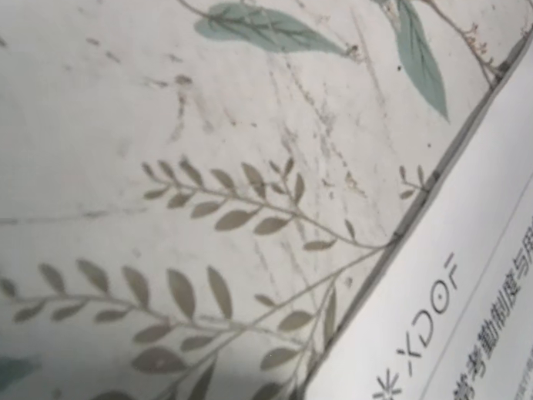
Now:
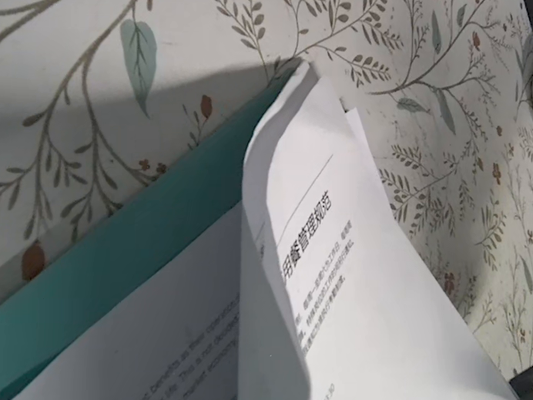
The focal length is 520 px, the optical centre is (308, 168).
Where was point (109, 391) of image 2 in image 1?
out of view
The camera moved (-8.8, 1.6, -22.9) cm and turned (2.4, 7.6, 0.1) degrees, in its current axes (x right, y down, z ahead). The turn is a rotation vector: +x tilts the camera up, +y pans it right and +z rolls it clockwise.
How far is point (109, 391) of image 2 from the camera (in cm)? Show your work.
Match in image 1: out of view, so can't triangulate
Depth ≈ 15.8 cm
